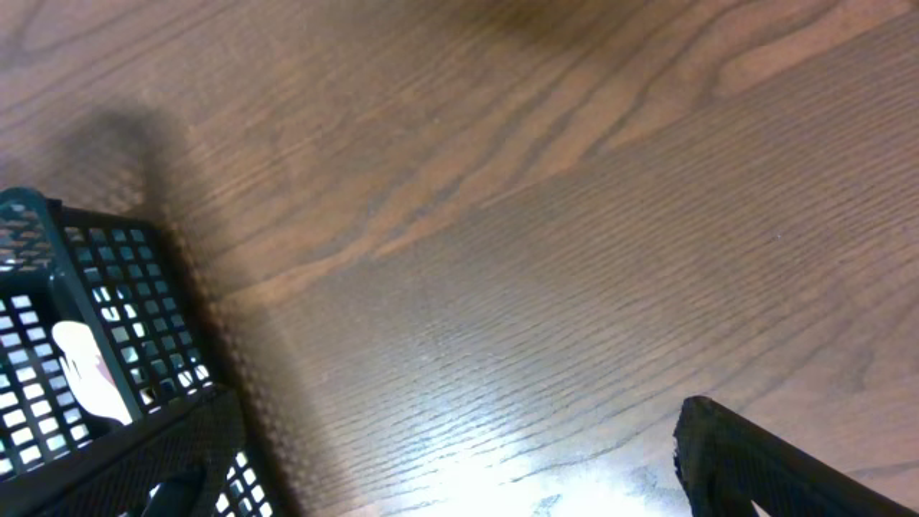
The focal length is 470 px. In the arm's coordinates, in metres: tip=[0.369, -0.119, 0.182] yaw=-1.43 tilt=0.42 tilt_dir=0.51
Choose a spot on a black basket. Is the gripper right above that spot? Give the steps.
Black basket: pixel (88, 273)
Going straight down, the gripper lands at: (507, 302)
Gap right in the image ≈ -0.223 m
Gap up in the image ≈ 0.020 m
Image right, in the arm's axes = (cos(yaw), sin(yaw)) = (cos(-1.43), sin(-1.43)) = (0.140, -0.990)
Image up, in the arm's axes = (-sin(yaw), cos(yaw)) = (0.990, 0.140)
Move = gap right × image right + gap up × image up = -0.223 × (0.140, -0.990) + 0.020 × (0.990, 0.140) = (-0.011, 0.224) m
Target = tip + move = (0.369, -0.119) + (-0.011, 0.224) = (0.358, 0.105) m
Length of the move = √((-0.011)² + 0.224²) = 0.224 m
Lined up (within 0.02 m)? 0.224 ≥ 0.02, so no
